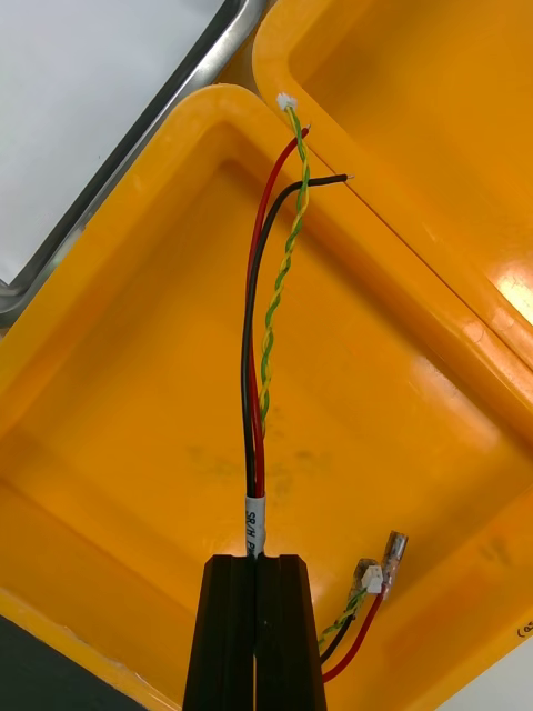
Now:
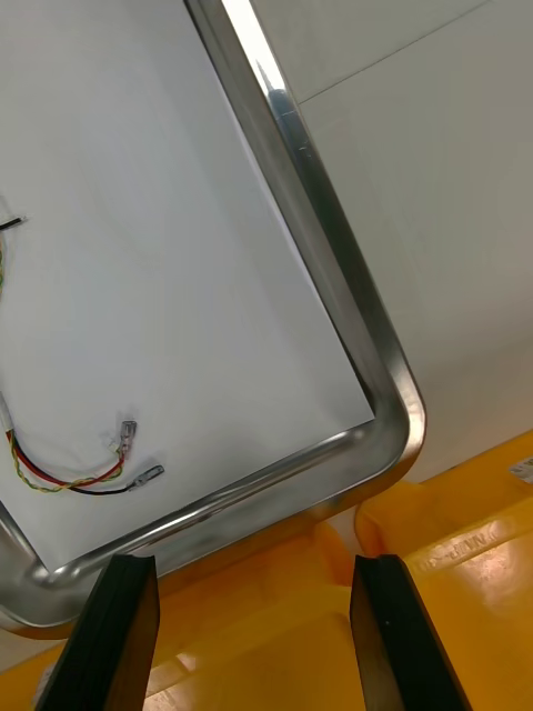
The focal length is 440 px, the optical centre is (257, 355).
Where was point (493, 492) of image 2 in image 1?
out of view
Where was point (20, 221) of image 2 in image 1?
out of view
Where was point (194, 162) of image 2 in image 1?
out of view
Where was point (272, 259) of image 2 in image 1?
out of view
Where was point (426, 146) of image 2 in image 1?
out of view
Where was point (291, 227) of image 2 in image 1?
out of view
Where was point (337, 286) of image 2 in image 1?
out of view
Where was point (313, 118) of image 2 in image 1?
out of view
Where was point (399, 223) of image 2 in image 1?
out of view
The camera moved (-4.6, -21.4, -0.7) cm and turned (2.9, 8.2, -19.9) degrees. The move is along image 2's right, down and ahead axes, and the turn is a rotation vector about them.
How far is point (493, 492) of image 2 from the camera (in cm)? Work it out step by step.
Match in image 1: out of view, so can't triangulate
Depth ≈ 22.0 cm
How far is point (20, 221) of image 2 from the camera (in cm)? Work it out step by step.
Match in image 1: out of view, so can't triangulate
Depth ≈ 21.5 cm
